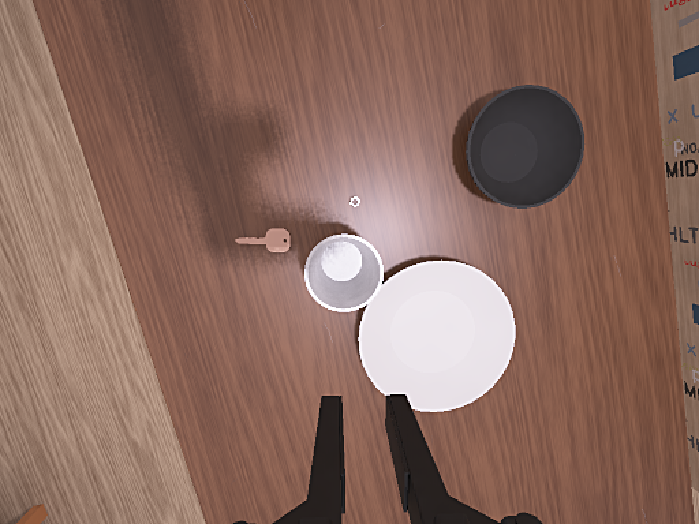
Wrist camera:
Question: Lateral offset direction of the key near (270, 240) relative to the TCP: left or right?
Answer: left

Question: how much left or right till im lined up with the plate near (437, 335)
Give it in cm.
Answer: right 10.9 centimetres

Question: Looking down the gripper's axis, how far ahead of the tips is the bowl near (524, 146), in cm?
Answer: 30.8 centimetres

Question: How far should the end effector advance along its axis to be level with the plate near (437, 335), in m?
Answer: 0.298 metres

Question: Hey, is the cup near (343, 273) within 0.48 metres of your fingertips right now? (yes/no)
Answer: yes

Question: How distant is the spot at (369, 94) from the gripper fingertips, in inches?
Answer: 14.0 inches

